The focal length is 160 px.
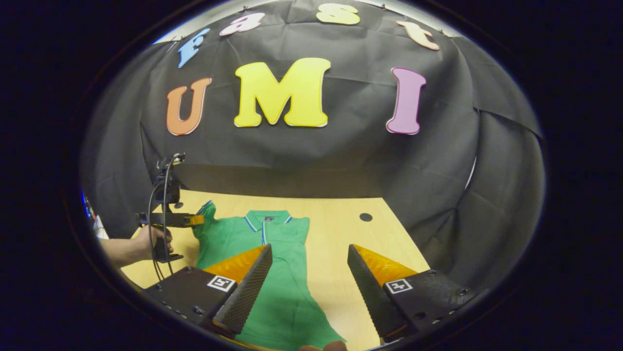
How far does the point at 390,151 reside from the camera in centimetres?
55.7

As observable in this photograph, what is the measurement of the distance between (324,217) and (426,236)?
25.58 inches

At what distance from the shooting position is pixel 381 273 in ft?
0.272

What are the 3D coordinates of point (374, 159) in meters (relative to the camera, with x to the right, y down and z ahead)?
(0.245, -0.091, 0.581)

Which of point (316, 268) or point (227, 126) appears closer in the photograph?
point (316, 268)

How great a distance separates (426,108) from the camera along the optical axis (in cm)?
43.0

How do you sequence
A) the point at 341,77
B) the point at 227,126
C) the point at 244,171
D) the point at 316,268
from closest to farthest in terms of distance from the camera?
the point at 316,268
the point at 341,77
the point at 227,126
the point at 244,171

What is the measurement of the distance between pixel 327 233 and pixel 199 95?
2.659 feet

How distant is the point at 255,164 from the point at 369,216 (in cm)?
51.2

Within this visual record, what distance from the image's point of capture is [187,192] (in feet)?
2.059

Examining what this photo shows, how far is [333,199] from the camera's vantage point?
701mm

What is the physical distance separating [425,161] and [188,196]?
1.151m

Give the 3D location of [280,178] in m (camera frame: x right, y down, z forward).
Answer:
(-0.132, -0.008, 0.620)

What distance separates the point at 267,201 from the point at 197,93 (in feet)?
2.117

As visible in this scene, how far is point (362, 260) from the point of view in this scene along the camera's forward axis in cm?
10.8

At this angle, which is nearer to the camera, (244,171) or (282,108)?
(282,108)

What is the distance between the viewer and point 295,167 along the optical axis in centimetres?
58.9

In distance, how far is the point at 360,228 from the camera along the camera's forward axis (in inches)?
20.45

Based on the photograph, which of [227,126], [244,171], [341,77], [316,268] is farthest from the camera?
[244,171]

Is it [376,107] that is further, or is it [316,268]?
[376,107]

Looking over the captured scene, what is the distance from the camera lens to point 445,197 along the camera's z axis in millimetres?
560

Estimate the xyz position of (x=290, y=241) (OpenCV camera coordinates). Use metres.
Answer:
(-0.067, 0.213, 0.441)

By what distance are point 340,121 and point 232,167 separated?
0.468 m
